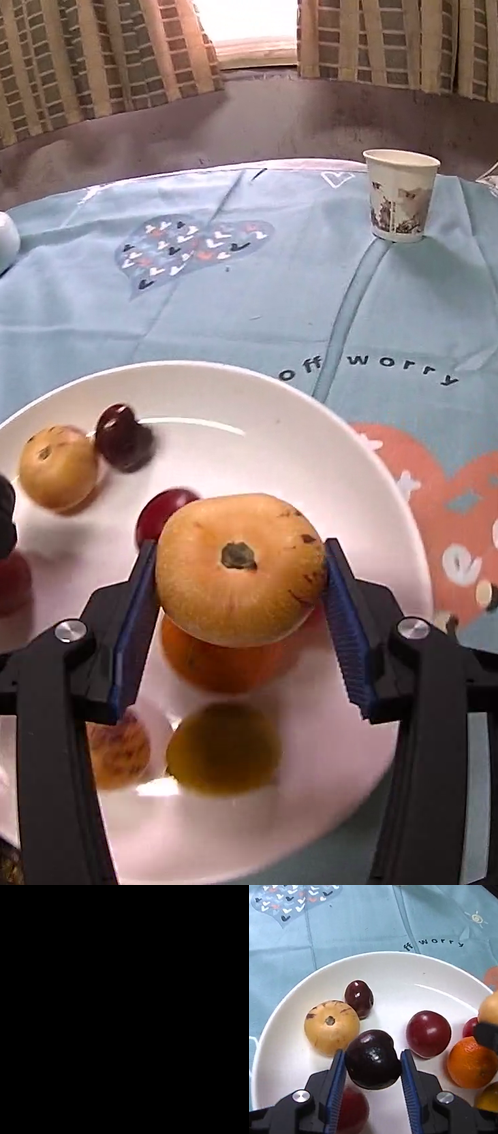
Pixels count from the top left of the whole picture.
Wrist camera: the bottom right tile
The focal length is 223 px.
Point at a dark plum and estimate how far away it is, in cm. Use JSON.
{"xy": [373, 1060], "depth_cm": 11.3}
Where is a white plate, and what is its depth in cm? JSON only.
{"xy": [285, 1022], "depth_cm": 17.4}
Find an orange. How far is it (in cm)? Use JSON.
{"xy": [472, 1062], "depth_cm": 15.7}
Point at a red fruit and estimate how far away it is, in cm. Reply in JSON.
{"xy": [351, 1112], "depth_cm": 13.0}
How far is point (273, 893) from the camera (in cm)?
33.9
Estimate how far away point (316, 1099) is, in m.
0.078
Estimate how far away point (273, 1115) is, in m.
0.063
